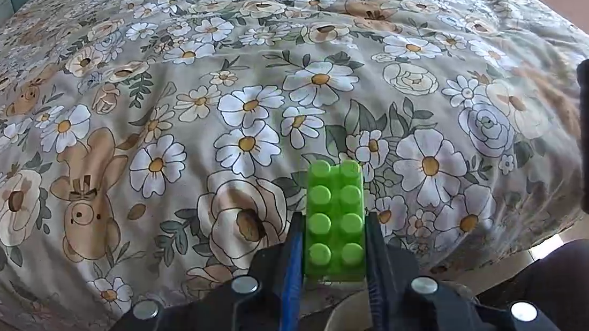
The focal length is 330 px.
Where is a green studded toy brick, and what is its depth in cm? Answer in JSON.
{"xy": [335, 189], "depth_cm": 12.0}
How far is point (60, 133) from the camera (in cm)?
30.0
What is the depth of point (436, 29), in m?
0.501
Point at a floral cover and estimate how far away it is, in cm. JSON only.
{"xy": [133, 136], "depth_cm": 31.7}
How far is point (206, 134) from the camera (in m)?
0.305
